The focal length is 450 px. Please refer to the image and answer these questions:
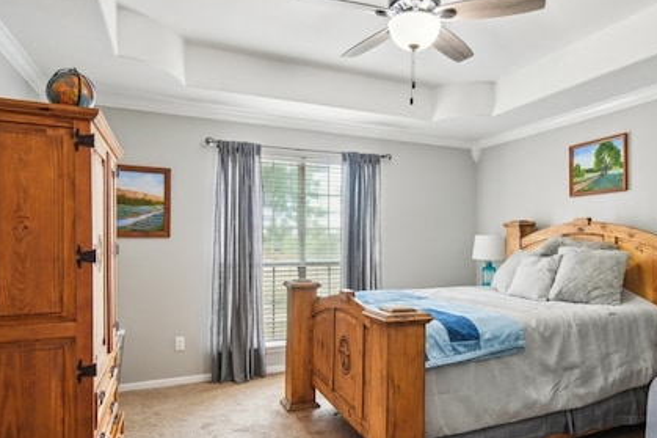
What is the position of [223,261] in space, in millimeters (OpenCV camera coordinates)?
(-916, 389, 4203)

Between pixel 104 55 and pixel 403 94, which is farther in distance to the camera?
pixel 403 94

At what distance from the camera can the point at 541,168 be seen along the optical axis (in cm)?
428

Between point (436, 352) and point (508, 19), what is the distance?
2.24 meters

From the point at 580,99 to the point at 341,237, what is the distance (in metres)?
2.56

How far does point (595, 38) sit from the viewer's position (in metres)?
3.04

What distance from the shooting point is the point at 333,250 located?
4734 millimetres

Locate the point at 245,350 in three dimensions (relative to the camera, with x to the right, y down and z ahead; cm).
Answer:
(-73, 121, 419)

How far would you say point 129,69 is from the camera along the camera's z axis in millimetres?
3390

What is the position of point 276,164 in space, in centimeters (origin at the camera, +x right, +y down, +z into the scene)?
(-48, -53, 458)

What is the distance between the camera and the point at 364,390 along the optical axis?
93.3 inches

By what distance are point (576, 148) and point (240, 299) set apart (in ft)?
11.0

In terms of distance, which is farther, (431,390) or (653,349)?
(653,349)

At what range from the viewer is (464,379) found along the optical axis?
214 centimetres

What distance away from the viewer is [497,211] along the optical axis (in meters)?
4.90

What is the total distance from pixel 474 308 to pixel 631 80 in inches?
81.1

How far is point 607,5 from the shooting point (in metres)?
2.64

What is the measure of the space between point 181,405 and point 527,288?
2818 millimetres

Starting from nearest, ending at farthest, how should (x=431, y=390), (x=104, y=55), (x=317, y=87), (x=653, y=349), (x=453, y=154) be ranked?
(x=431, y=390) → (x=653, y=349) → (x=104, y=55) → (x=317, y=87) → (x=453, y=154)

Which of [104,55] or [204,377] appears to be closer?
[104,55]

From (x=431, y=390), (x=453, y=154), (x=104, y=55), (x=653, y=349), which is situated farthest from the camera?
(x=453, y=154)

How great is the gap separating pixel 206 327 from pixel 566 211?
3486 millimetres

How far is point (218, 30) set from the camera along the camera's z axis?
3376mm
